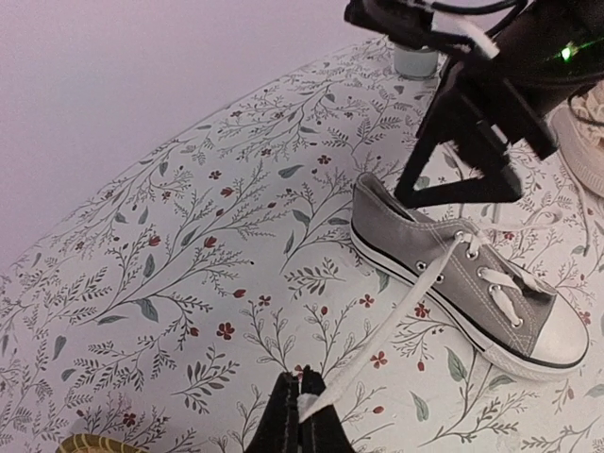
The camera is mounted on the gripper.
What distance separates the surface at (186,435) from the surface at (130,361), in cm? A rough figure will do. Say it as you would aloud.
=> nine centimetres
How much distance separates the camera from the surface at (186,435), in cm? A rough figure will do. Say it as you would aloud.
=> twenty-two centimetres
Any idea how far the surface at (356,394) is from the surface at (200,418), in cm? A rough figure will do. Say it as you would aloud.
=> thirteen centimetres
Is the distance from the camera to the surface at (200,418) greater than the distance to the surface at (130,361)? Answer yes or no.
=> no
I want to know how far the surface at (102,176) is from the camera. Use cm. A rough figure will do. Say it as you would aloud.
=> forty-three centimetres
The surface at (356,394) vs the surface at (221,278): is the first one nearer the camera? Answer yes or no.
=> yes
